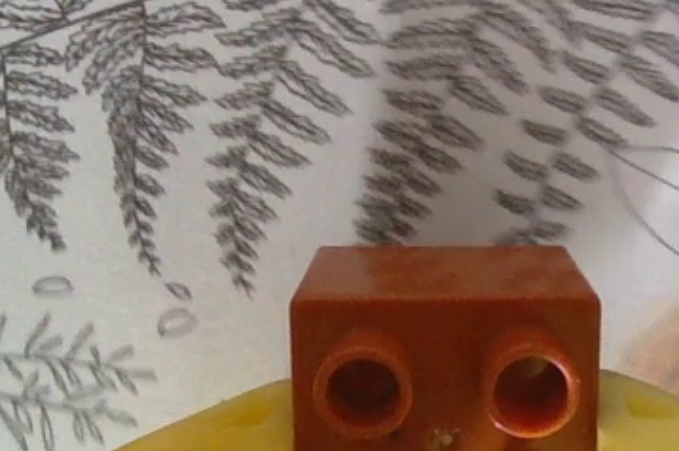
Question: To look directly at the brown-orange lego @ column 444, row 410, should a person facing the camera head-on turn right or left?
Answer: left

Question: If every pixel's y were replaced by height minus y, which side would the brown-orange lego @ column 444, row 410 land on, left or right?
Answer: right

